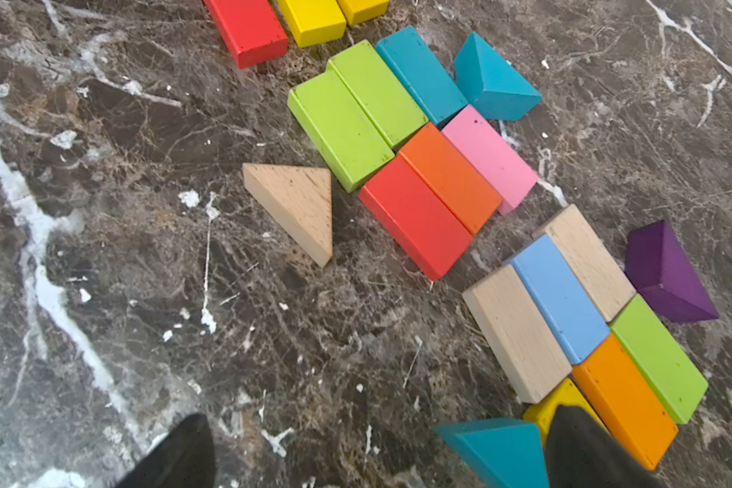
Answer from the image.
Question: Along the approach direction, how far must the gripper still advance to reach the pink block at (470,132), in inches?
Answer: About 7.1 in

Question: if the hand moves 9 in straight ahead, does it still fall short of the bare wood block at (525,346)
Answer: No

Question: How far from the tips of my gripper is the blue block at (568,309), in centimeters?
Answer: About 17.2 cm

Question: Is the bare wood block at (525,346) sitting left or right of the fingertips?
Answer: Right

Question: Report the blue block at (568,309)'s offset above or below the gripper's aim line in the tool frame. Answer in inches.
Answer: 2.9 in down

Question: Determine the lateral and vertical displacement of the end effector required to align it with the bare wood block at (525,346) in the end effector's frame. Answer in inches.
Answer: 2.8 in to the right; 3.2 in down

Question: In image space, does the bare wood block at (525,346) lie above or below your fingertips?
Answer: Above

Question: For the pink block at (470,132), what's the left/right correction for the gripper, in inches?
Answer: 1.9 in to the right

